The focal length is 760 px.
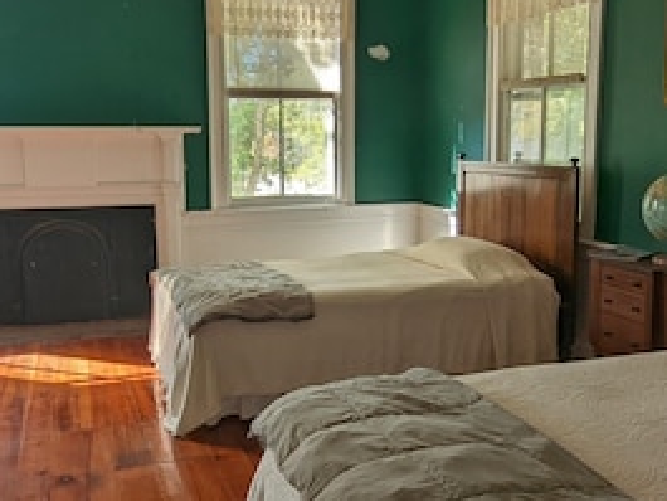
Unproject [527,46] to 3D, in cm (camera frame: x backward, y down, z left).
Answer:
(-451, -122, -116)

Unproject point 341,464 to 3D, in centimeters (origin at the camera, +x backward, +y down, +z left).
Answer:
(-164, 46, -2)

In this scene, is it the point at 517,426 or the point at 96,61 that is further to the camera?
the point at 96,61

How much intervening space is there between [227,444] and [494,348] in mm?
1382

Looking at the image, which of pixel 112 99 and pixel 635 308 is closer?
pixel 635 308

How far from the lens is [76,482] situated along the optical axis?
114 inches

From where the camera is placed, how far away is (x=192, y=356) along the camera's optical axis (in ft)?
10.8

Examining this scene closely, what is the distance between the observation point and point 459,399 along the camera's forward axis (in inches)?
78.2

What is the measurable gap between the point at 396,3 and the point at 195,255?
2.37m

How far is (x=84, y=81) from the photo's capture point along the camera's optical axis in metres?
5.08

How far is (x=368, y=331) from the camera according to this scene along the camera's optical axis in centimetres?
353

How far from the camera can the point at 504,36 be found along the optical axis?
466 cm

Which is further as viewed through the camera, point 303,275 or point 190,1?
point 190,1

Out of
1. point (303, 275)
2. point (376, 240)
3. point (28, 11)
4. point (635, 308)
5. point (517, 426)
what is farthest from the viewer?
point (376, 240)

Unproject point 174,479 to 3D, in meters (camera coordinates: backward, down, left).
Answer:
(-2.93, 0.88, 0.61)

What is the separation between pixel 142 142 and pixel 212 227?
766mm

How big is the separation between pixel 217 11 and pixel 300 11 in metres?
0.59

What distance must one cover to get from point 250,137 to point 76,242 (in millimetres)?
1407

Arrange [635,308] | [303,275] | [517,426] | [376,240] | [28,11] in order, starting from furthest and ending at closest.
[376,240] → [28,11] → [303,275] → [635,308] → [517,426]

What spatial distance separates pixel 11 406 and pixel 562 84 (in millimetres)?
3306

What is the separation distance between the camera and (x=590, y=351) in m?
3.73

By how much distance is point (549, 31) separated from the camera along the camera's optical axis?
4292 millimetres

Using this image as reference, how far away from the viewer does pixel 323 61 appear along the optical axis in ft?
18.1
